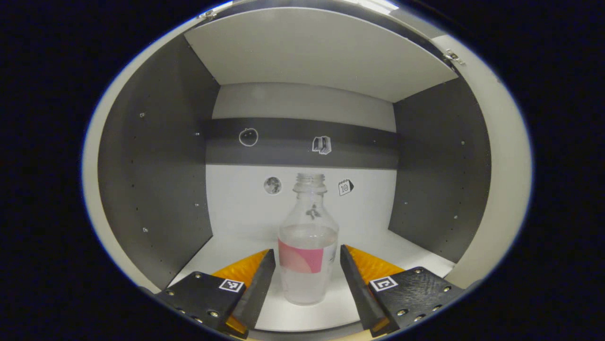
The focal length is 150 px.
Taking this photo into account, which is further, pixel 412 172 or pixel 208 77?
pixel 412 172

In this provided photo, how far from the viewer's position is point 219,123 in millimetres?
260

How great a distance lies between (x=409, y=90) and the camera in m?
0.263

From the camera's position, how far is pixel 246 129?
274 mm

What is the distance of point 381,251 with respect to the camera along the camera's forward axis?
0.278 metres

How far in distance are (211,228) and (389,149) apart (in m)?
0.495

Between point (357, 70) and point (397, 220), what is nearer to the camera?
point (357, 70)

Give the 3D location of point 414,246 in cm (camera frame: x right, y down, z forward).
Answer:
(27.3, 20.7, 25.5)

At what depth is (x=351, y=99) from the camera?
1.077ft

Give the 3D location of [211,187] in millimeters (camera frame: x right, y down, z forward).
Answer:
(-186, 33, 264)

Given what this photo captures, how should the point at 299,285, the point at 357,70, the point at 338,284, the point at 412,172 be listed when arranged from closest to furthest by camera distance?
the point at 299,285
the point at 338,284
the point at 357,70
the point at 412,172

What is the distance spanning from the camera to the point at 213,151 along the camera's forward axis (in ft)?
0.855

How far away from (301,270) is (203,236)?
243mm

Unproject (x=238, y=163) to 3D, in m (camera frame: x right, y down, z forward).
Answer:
(-0.125, -0.020, 0.273)

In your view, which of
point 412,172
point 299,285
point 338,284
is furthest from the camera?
point 412,172

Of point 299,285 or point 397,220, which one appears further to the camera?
point 397,220

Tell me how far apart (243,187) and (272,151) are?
0.319 feet

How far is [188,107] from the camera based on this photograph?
179 mm

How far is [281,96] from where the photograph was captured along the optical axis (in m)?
0.289

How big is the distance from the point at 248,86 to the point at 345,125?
0.244 meters

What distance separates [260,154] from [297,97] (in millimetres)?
167

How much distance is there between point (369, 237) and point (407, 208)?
5.24 inches

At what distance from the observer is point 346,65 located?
221 mm
